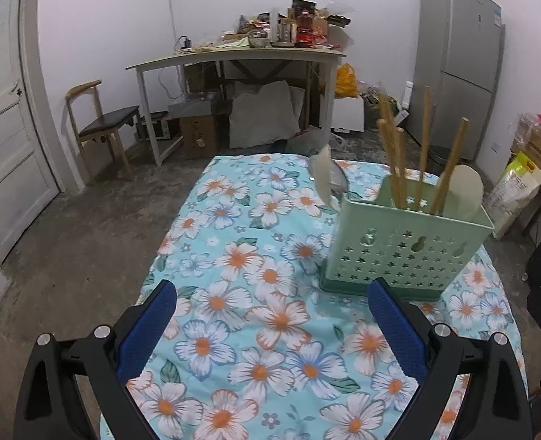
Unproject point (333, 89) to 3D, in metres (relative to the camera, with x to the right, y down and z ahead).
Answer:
(0.303, -0.630, 1.012)

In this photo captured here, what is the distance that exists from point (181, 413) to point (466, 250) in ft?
1.161

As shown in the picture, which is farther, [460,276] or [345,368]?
[460,276]

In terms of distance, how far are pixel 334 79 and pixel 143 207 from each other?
3.869 ft

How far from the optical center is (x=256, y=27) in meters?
1.449

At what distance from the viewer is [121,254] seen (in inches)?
37.06

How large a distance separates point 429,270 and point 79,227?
1.533 m

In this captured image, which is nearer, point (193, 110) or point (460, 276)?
point (460, 276)

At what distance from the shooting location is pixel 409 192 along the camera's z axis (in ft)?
0.800

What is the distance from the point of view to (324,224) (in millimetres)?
367

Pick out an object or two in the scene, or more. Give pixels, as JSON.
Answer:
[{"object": "metal spoon", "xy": [336, 180]}]

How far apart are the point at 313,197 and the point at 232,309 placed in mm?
241

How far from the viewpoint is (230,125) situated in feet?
5.051

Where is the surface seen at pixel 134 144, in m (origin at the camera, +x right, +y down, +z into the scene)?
(-1.226, -0.674, 1.831)

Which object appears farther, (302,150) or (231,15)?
(231,15)

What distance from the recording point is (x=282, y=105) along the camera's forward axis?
1568 millimetres

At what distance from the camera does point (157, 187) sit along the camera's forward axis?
1.318 metres

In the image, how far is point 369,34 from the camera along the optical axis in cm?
160.7
